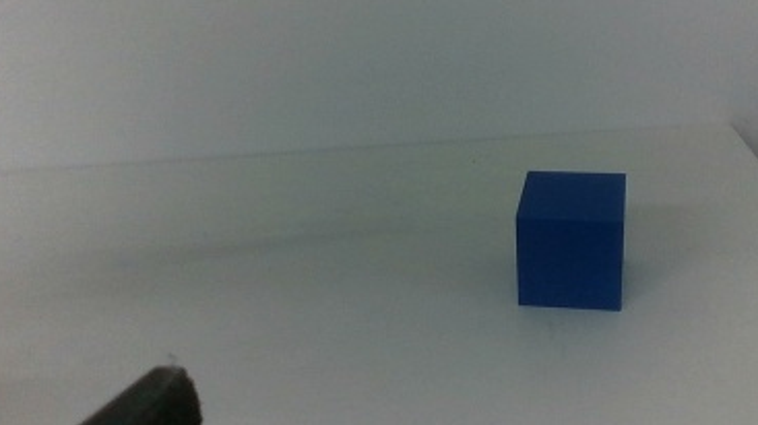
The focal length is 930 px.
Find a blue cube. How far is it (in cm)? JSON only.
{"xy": [571, 203], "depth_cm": 45.1}
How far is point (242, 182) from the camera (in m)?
0.623
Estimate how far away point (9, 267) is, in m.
0.540
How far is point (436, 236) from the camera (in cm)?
54.0
